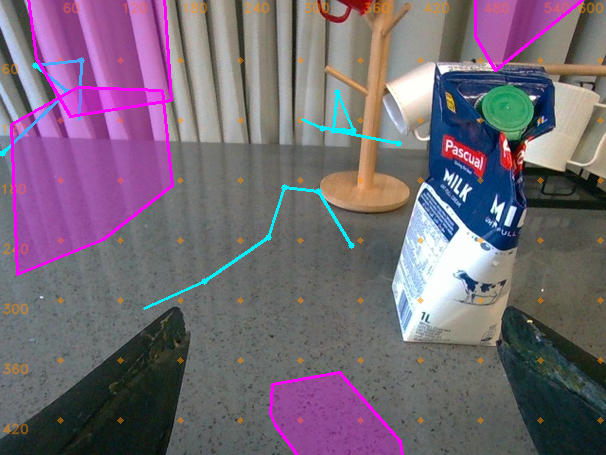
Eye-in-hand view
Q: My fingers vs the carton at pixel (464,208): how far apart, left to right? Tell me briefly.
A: Just about 3.8 inches to the right.
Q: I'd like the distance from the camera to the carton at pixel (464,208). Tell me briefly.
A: 9.7 inches from the camera.
